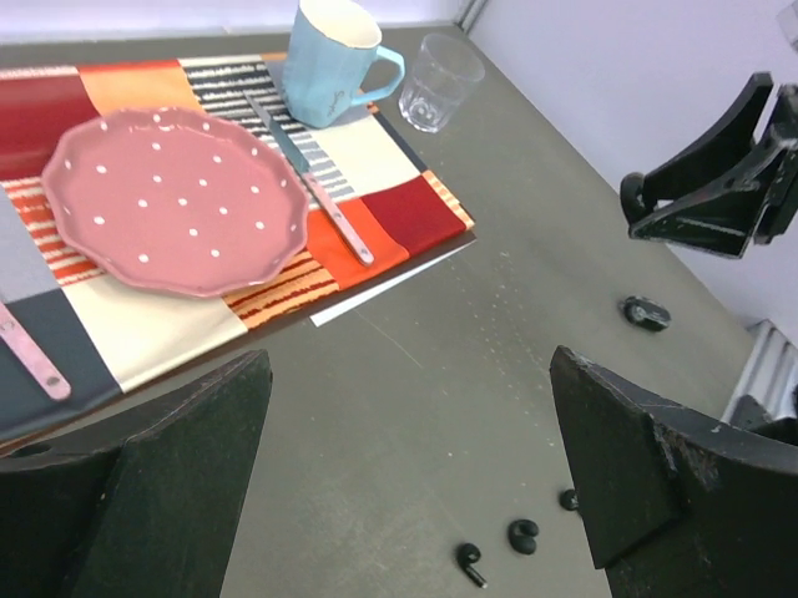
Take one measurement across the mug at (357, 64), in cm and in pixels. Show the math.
Physical span: about 11.7 cm
Opposite edges: (286, 64), (403, 64)
Apparent span = 403 - 286 = 117 px
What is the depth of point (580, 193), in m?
0.72
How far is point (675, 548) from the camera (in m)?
0.08
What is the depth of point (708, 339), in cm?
66.3
